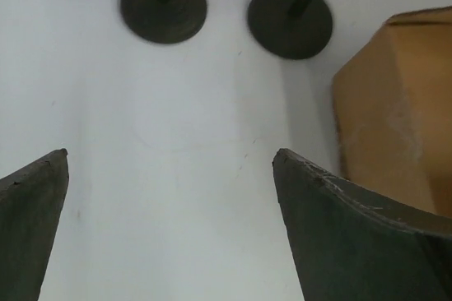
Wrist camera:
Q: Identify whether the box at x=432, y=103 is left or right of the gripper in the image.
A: Right
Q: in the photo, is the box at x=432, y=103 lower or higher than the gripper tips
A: Higher
